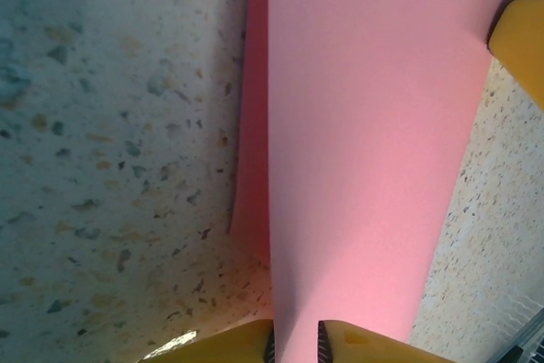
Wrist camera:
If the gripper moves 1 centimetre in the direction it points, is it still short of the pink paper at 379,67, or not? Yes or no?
Yes
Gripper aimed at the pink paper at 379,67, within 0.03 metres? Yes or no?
No
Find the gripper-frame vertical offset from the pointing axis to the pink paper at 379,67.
Up by 0.063 metres
